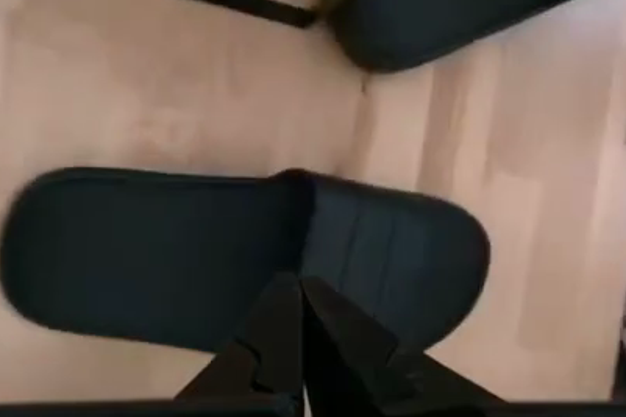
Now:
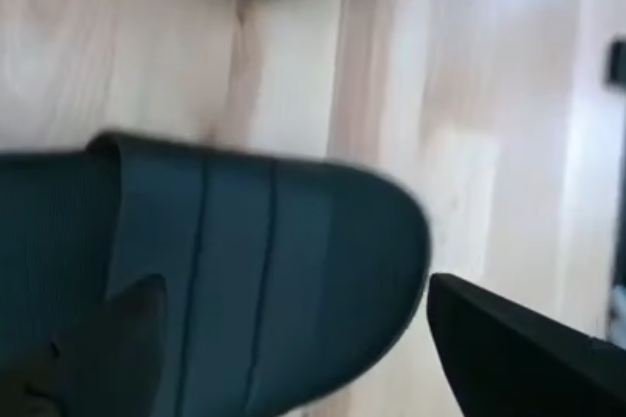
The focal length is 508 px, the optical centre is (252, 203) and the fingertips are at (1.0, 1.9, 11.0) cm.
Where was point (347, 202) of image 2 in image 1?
[435, 221]
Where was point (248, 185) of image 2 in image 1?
[379, 207]
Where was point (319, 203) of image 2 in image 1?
[421, 222]
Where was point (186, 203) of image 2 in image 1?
[343, 217]
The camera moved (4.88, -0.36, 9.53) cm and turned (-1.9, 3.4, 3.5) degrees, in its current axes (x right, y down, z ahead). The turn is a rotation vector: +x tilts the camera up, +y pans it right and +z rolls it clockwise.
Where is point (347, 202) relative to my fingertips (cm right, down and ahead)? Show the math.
Same point in image 1: (435, 221)
Lens distortion: small
Without the rotation = (435, 221) rotated by (1.9, -3.4, -3.5) degrees = (402, 194)
Parallax in x = 402 - 347 = 55 px
Pixels from centre = 402 - 252 = 150 px
Depth = (focal length · move right - pixels from centre · move ahead) / parallax = (508 · 4.88 - 150 · 9.53) / 55 = (2479.04 - 1429.5) / 55 = 1049.54 / 55 = 19.1 cm
Right of the camera = (x - centre x) · depth / focal length = (347 - 252) · 19.1 / 508 = 3.6 cm
Down from the camera = (y - centre y) · depth / focal length = (202 - 203) · 19.1 / 508 = 0.0 cm
Offset = (right, down, depth) - fingertips = (3.6, 0.0, 19.1) - (1.0, 1.9, 11.0) = (2.6, -1.9, 8.1) cm
Would closing now pinch that exact spot? no
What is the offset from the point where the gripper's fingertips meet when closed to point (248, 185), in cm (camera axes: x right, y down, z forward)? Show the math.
Same point in image 1: (379, 207)
Lens distortion: small
Without the rotation = (379, 207) rotated by (1.9, -3.4, -3.5) degrees = (347, 183)
Parallax in x = 347 - 248 = 99 px
Pixels from centre = 347 - 252 = 95 px
Depth = (focal length · move right - pixels from centre · move ahead) / parallax = (508 · 4.88 - 95 · 9.53) / 99 = (2479.04 - 905.35) / 99 = 1573.69 / 99 = 15.9 cm
Right of the camera = (x - centre x) · depth / focal length = (248 - 252) · 15.9 / 508 = -0.1 cm
Down from the camera = (y - centre y) · depth / focal length = (185 - 203) · 15.9 / 508 = -0.6 cm
Offset = (right, down, depth) - fingertips = (-0.1, -0.6, 15.9) - (1.0, 1.9, 11.0) = (-1.1, -2.5, 4.9) cm
Would closing now pinch that exact spot? no
